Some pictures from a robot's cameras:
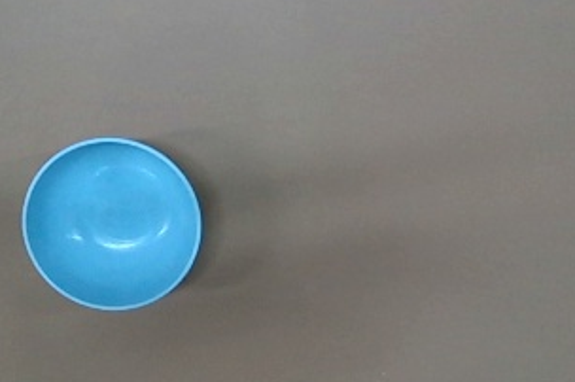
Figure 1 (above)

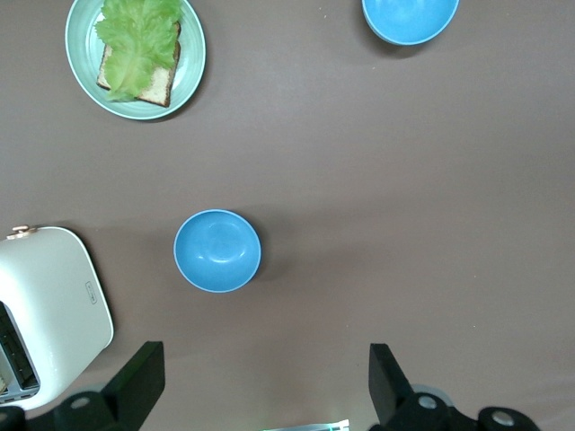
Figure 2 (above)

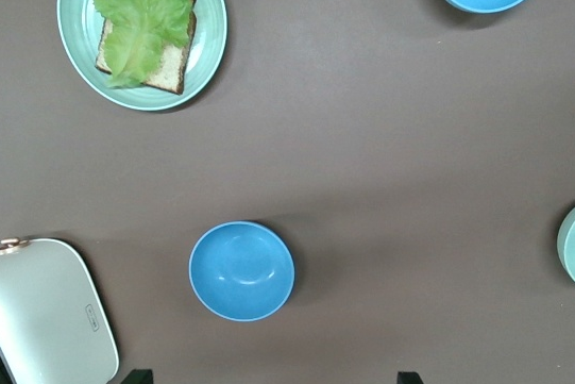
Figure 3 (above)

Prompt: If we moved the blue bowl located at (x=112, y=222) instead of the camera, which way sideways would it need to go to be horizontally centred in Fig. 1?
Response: right

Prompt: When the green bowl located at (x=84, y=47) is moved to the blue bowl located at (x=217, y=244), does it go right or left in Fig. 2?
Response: right

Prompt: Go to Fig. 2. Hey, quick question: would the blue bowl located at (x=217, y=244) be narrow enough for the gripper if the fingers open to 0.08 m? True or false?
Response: false

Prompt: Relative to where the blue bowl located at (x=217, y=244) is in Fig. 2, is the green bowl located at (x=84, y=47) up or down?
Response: up

